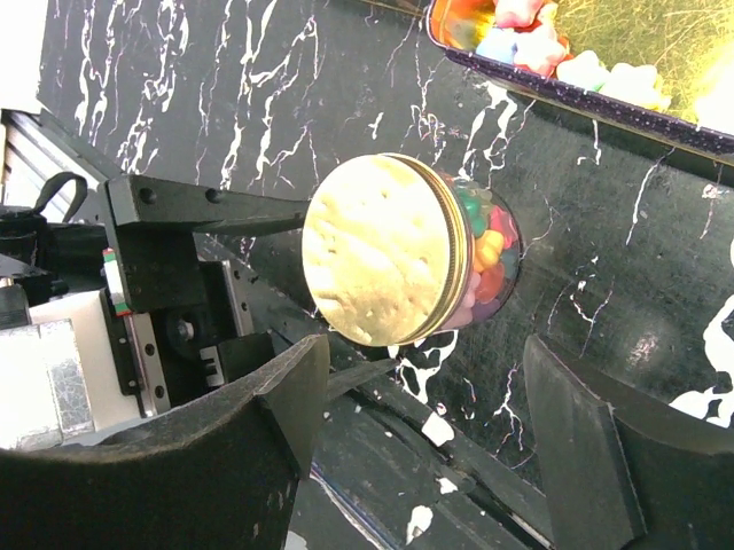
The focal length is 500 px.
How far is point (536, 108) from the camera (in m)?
0.24
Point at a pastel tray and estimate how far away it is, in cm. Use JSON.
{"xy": [693, 37], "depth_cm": 19.9}
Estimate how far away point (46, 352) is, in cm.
16.7
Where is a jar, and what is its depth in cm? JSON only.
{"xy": [412, 243], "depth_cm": 20.1}
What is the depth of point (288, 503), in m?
0.11
